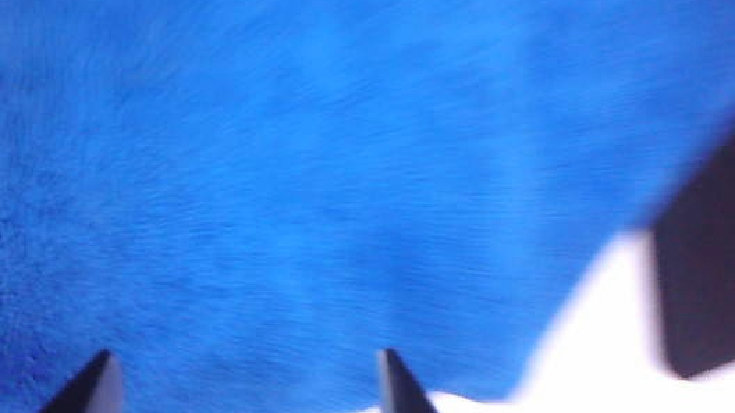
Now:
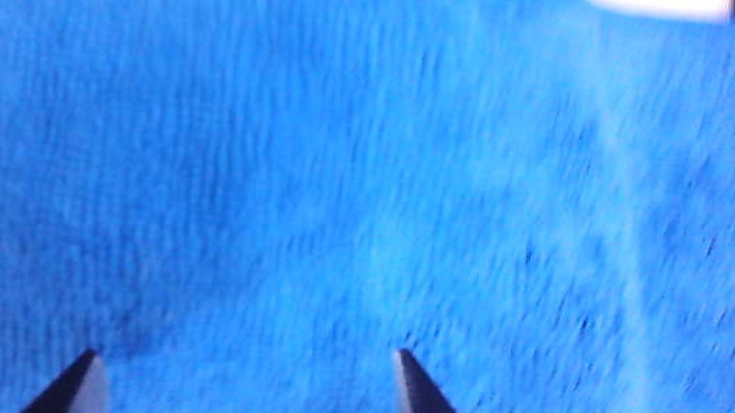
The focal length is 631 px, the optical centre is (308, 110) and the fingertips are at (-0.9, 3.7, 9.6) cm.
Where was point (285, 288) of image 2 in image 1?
[246, 59]
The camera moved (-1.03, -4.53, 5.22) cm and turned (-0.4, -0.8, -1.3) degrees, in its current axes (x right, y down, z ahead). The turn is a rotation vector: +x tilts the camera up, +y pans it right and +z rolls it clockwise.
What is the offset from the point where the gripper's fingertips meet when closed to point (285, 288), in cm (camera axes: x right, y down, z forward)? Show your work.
Same point in image 1: (246, 59)
Lens distortion: small
Without the rotation = (246, 59) rotated by (0.4, 0.8, 1.3) degrees = (256, 53)
Disparity in y = 53 − 288 = -235 px
Pixels from centre = 53 − 110 = -57 px
Depth = (focal length × move down − pixels from centre × move ahead) / disparity = (631 × (-4.53) − (-57) × 5.22) / (-235) = (-2858.43 − (-297.54)) / (-235) = -2560.89 / (-235) = 10.9 cm
Right of the camera = (x − centre x) × depth / focal length = (285 − 308) × 10.9 / 631 = -0.4 cm
Down from the camera = (y − centre y) × depth / focal length = (288 − 110) × 10.9 / 631 = 3.1 cm
From the fingertips = (right, down, depth) − fingertips = (-0.4, 3.1, 10.9) − (-0.9, 3.7, 9.6) = (0.5, -0.6, 1.3) cm
Between the fingers? maybe
